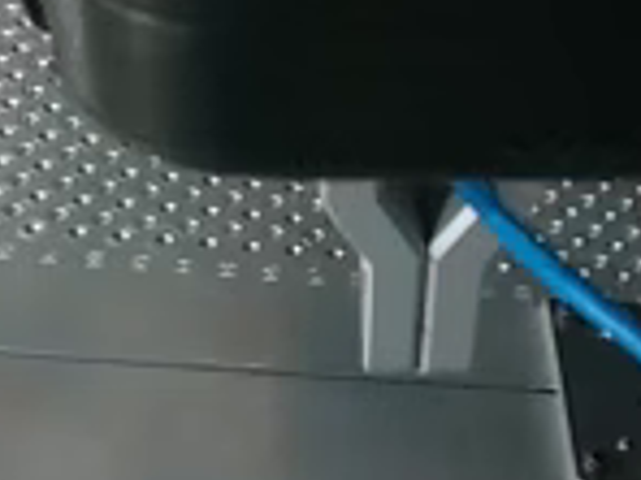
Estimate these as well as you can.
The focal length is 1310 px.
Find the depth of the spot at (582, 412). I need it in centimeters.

57.2 centimeters

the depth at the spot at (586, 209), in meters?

0.661 meters

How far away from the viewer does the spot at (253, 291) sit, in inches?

23.3 inches

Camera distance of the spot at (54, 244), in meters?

0.593 meters

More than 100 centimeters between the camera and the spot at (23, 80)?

No

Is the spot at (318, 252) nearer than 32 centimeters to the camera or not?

No

